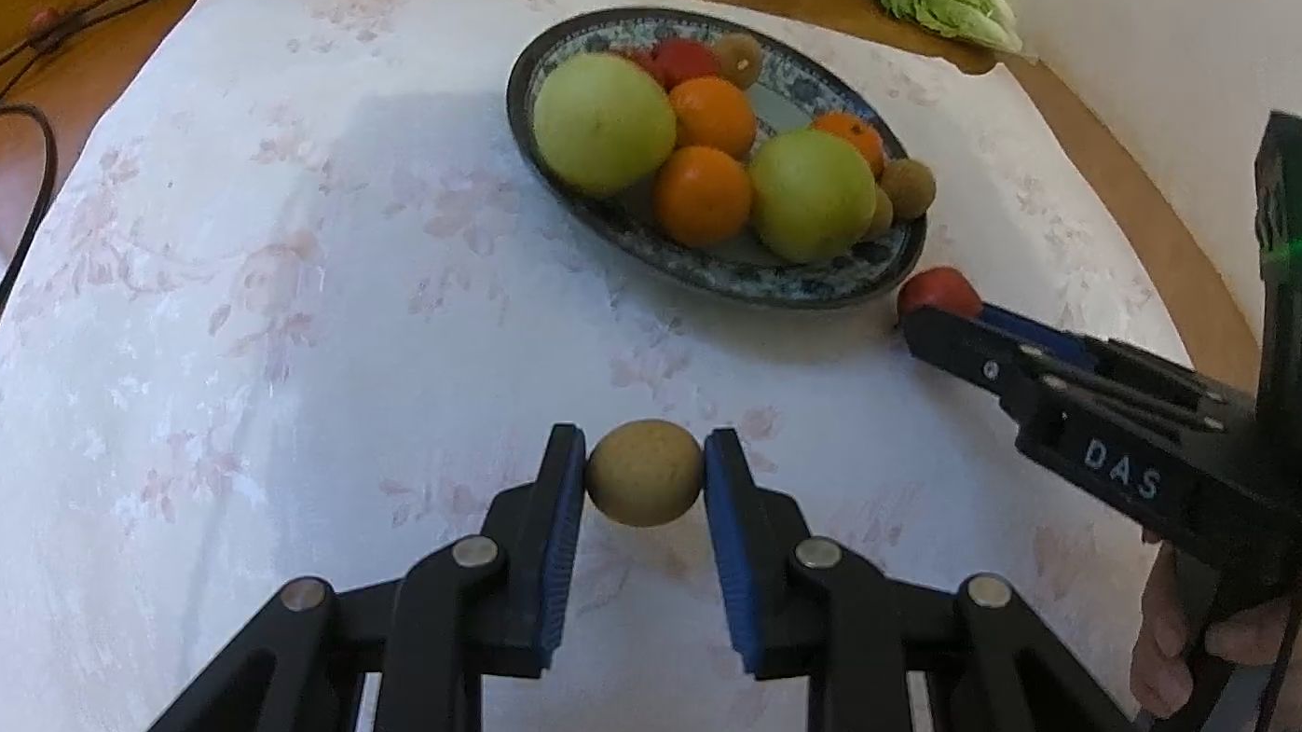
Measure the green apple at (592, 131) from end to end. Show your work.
Real span ≈ 4.2 cm
Edges: (552, 171), (649, 75)
Span in pixels = √((649 − 552)² + (171 − 75)²) = 136 px
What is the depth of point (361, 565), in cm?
11.4
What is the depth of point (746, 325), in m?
0.183
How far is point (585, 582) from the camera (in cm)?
12.7
